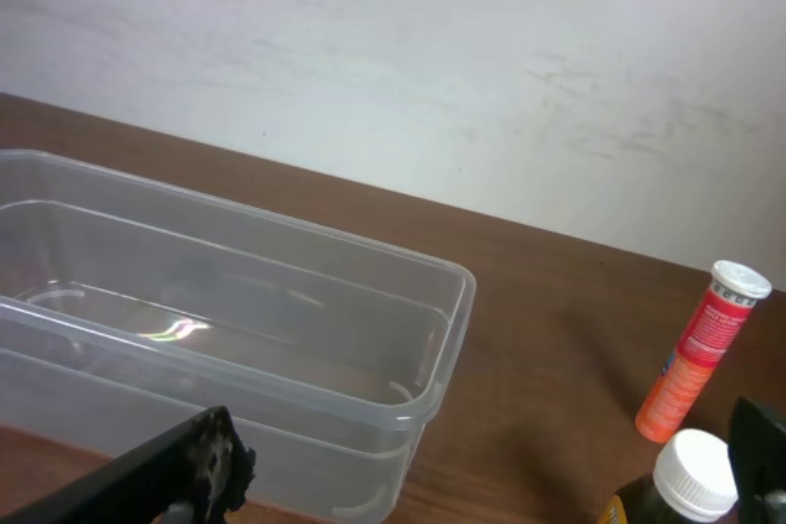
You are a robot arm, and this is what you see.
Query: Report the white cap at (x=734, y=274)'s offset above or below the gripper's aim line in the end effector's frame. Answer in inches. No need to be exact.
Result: Shift 2in down.
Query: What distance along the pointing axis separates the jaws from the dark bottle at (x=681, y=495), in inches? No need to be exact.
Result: Approximately 2in.
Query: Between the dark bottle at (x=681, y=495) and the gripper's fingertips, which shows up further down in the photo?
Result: The dark bottle at (x=681, y=495) is further down in the photo.
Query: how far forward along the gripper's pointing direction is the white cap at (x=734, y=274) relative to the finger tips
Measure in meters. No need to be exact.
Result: 0.18m ahead.
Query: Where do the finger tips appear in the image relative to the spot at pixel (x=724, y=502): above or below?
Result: The finger tips appear above the spot at pixel (x=724, y=502) in the image.
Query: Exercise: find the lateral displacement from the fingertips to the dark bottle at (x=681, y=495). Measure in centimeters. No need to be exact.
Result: 8cm to the right.
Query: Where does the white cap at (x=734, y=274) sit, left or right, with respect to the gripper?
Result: Right.
